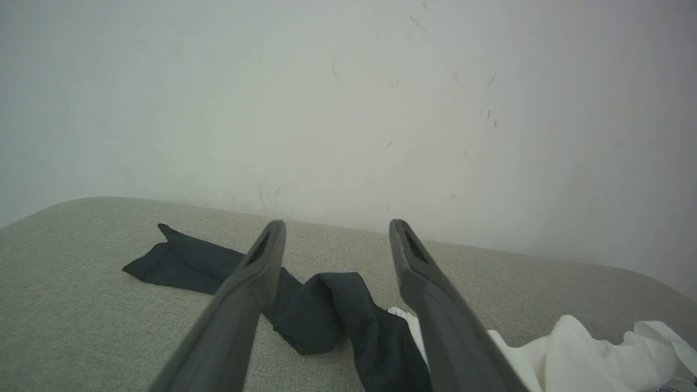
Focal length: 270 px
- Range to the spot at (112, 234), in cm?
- 32.6 centimetres.
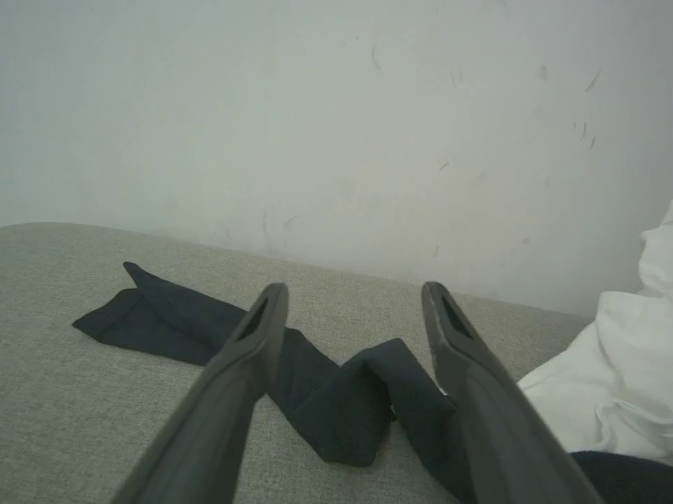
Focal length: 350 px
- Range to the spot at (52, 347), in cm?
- 24.6 centimetres.
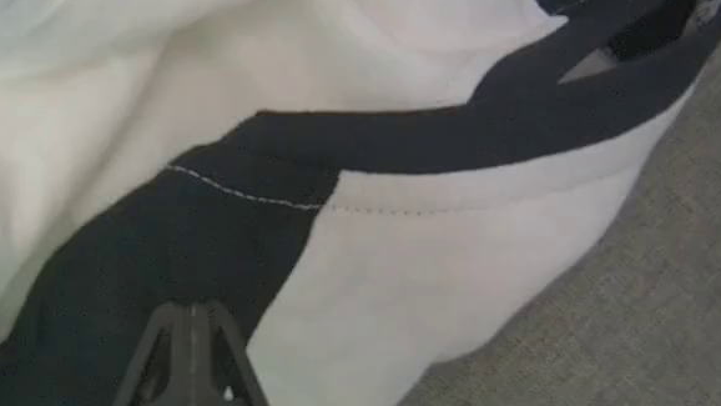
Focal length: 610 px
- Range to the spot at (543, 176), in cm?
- 15.8 centimetres.
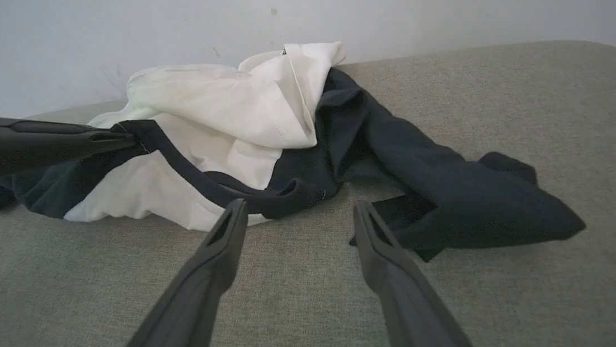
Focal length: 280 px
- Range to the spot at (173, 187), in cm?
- 20.4 centimetres.
